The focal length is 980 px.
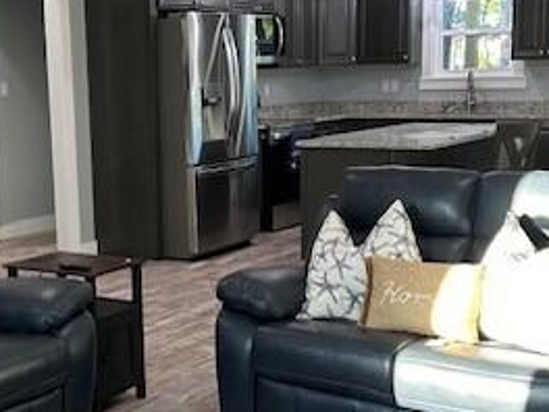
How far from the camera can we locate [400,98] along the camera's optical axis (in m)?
9.76

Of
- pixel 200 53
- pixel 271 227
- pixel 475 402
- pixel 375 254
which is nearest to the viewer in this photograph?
pixel 475 402

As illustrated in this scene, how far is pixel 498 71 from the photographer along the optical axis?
9.29m

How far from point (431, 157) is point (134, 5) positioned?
2334 millimetres

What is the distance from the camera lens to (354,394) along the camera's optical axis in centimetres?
342

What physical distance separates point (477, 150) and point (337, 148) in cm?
123

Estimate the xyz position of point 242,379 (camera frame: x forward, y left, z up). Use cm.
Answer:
(368, 12, -65)

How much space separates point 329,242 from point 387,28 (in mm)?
6012

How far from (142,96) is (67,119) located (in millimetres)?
598

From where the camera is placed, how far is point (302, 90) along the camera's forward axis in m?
9.81

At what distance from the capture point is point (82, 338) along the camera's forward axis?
12.0 ft

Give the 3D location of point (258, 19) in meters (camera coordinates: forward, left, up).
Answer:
(8.39, 0.14, 1.58)

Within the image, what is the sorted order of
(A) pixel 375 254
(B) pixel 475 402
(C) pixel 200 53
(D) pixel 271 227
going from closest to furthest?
(B) pixel 475 402 → (A) pixel 375 254 → (C) pixel 200 53 → (D) pixel 271 227

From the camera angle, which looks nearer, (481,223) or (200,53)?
(481,223)

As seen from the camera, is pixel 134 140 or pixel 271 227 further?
pixel 271 227

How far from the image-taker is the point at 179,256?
23.6 ft

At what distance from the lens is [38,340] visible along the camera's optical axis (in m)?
3.52

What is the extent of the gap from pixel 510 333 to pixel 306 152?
3.39 m

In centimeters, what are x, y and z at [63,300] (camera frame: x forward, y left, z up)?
(361, 79, -35)

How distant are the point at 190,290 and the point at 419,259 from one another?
9.07 ft

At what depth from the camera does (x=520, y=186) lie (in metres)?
3.84

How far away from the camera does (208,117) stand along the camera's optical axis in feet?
23.5
